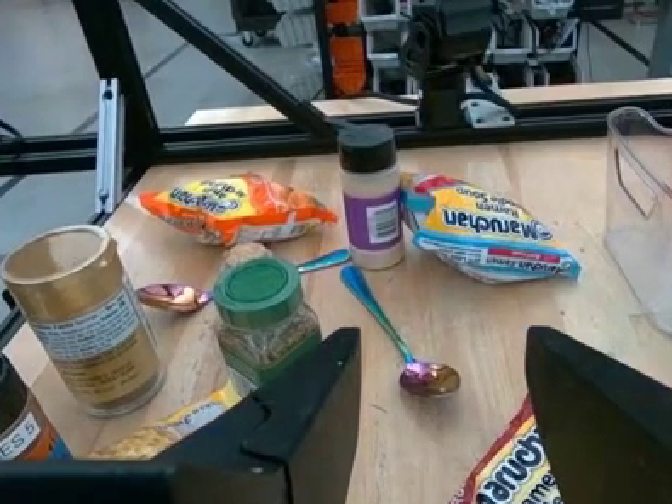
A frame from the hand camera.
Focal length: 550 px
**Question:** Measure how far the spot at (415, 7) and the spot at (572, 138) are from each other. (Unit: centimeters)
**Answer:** 23.4 cm

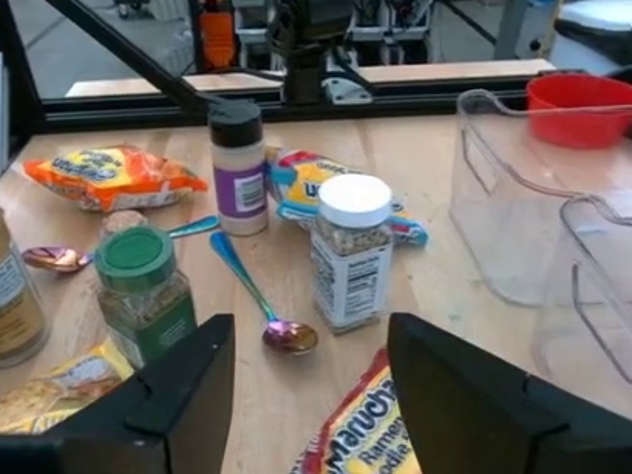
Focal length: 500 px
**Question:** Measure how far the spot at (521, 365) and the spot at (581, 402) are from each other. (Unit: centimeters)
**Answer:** 30.0 cm

